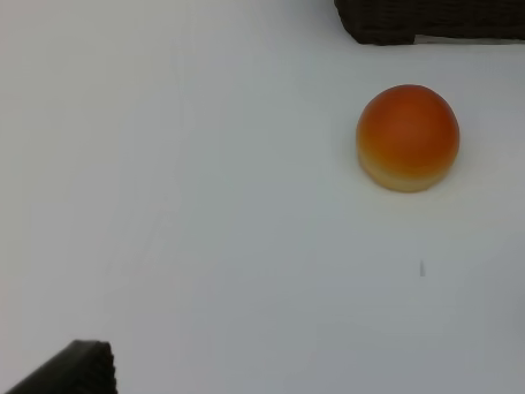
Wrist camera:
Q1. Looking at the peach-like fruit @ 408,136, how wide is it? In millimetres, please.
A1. 64 millimetres

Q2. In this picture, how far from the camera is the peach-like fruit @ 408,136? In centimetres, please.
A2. 42.3 centimetres

